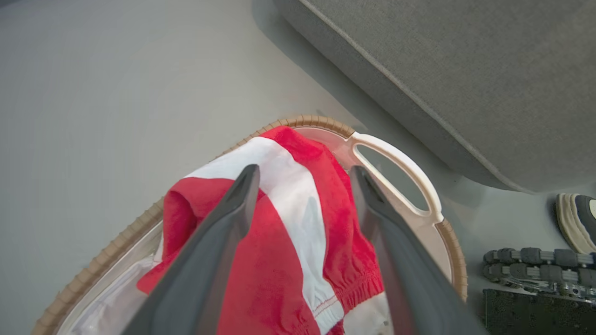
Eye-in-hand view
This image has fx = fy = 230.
Operator: What's the z-distance of point (513, 290) from the camera? No need to be exact.
Robot: 327 mm
Operator: How far apart are point (96, 225) and point (545, 179) in real space, point to point? No need to be exact.
Robot: 549 mm
Operator: Quick one: depth of point (337, 175)? No need to be exact.
Robot: 199 mm
Operator: Which object, point (545, 179) or point (199, 31), has more distance to the camera?
Robot: Point (199, 31)
Operator: Verify: point (218, 117) has smaller depth from the camera than point (329, 157). Reply YES or NO.
Robot: NO
Operator: how far is point (337, 175) from point (513, 290) in real life
No need to be exact.
Robot: 371 mm
Operator: Point (199, 31) is how far from point (218, 117)? No need to be exact.
Robot: 171 mm
